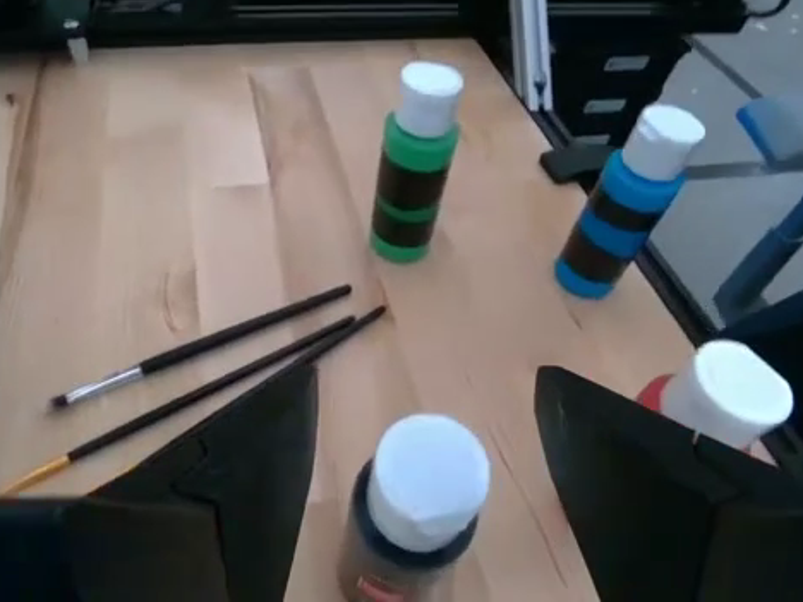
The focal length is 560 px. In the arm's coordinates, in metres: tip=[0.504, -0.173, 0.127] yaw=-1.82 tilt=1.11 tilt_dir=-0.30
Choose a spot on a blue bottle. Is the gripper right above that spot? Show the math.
Blue bottle: at (620, 203)
Spot straight below the gripper: (411, 461)
Offset right in the picture ~ 0.104 m
Offset up in the picture ~ 0.144 m
Picture right, in the arm's axes = (cos(yaw), sin(yaw)) = (cos(-1.82), sin(-1.82)) = (-0.247, -0.969)
Picture up, in the arm's axes = (-sin(yaw), cos(yaw)) = (0.969, -0.247)
Move = offset right * picture right + offset up * picture up = 0.104 * (-0.247, -0.969) + 0.144 * (0.969, -0.247) = (0.114, -0.136) m
New position = tip + move = (0.504, -0.173) + (0.114, -0.136) = (0.618, -0.309) m
Distance to move = sqrt(0.114**2 + (-0.136)**2) = 0.177 m
Lined up (within 0.02 m)? 0.177 >= 0.02, so no
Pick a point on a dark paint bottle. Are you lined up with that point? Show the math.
Dark paint bottle: at (416, 510)
Spot straight below the gripper: (411, 461)
Offset right in the picture ~ 0.001 m
Offset up in the picture ~ -0.011 m
Picture right, in the arm's axes = (cos(yaw), sin(yaw)) = (cos(-1.82), sin(-1.82)) = (-0.247, -0.969)
Picture up, in the arm's axes = (-sin(yaw), cos(yaw)) = (0.969, -0.247)
Move = offset right * picture right + offset up * picture up = 0.001 * (-0.247, -0.969) + (-0.011) * (0.969, -0.247) = (-0.011, 0.002) m
New position = tip + move = (0.504, -0.173) + (-0.011, 0.002) = (0.493, -0.171) m
Distance to move = sqrt((-0.011)**2 + 0.002**2) = 0.011 m
Lined up (within 0.02 m)? 0.011 < 0.02, so yes
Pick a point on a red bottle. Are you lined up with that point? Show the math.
Red bottle: at (719, 405)
Spot straight below the gripper: (411, 461)
Offset right in the picture ~ 0.085 m
Offset up in the picture ~ 0.020 m
Picture right, in the arm's axes = (cos(yaw), sin(yaw)) = (cos(-1.82), sin(-1.82)) = (-0.247, -0.969)
Picture up, in the arm's axes = (-sin(yaw), cos(yaw)) = (0.969, -0.247)
Move = offset right * picture right + offset up * picture up = 0.085 * (-0.247, -0.969) + 0.020 * (0.969, -0.247) = (-0.002, -0.087) m
New position = tip + move = (0.504, -0.173) + (-0.002, -0.087) = (0.502, -0.260) m
Distance to move = sqrt((-0.002)**2 + (-0.087)**2) = 0.087 m
Lined up (within 0.02 m)? 0.087 >= 0.02, so no
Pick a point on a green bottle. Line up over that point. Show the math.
Green bottle: at (412, 165)
Spot straight below the gripper: (411, 461)
Offset right in the picture ~ 0.008 m
Offset up in the picture ~ 0.155 m
Picture right, in the arm's axes = (cos(yaw), sin(yaw)) = (cos(-1.82), sin(-1.82)) = (-0.247, -0.969)
Picture up, in the arm's axes = (-sin(yaw), cos(yaw)) = (0.969, -0.247)
Move = offset right * picture right + offset up * picture up = 0.008 * (-0.247, -0.969) + 0.155 * (0.969, -0.247) = (0.148, -0.046) m
New position = tip + move = (0.504, -0.173) + (0.148, -0.046) = (0.652, -0.219) m
Distance to move = sqrt(0.148**2 + (-0.046)**2) = 0.155 m
Lined up to begin with (within 0.02 m)? 0.155 >= 0.02, so no
